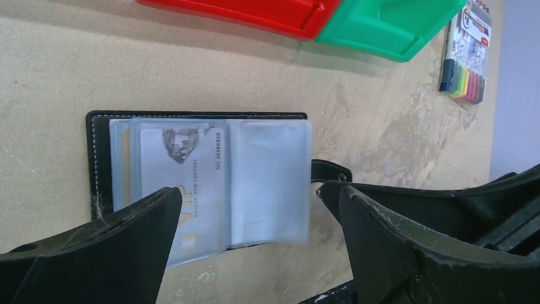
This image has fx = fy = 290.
**Question:** For this frame, decide whether the end effector is aligned with the red bin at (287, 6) to within 0.02 m.
**Answer:** no

**Question:** Report the distance the red bin lies ahead of the fingertips along the gripper's heading. Report lengths in metres. No need to be exact.
**Answer:** approximately 0.11 m

